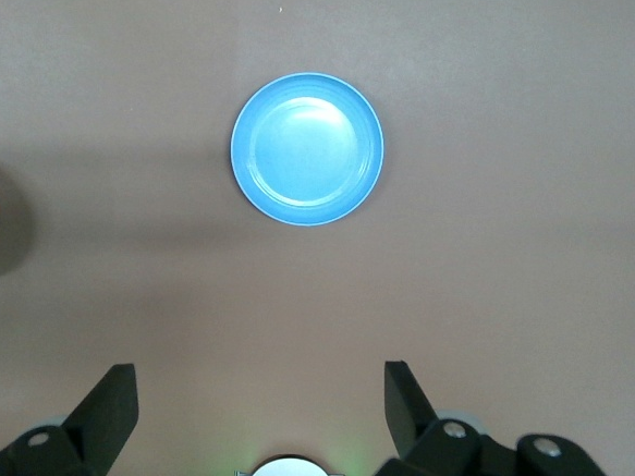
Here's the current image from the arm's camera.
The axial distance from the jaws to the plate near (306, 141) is 41.1 centimeters.
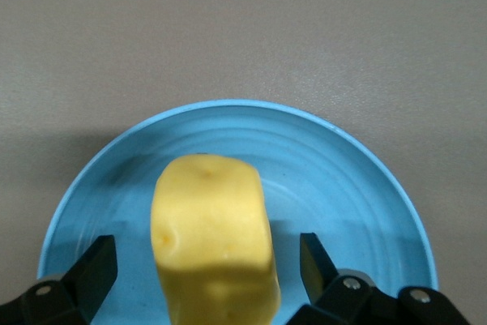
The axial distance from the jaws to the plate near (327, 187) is 0.7 centimeters.
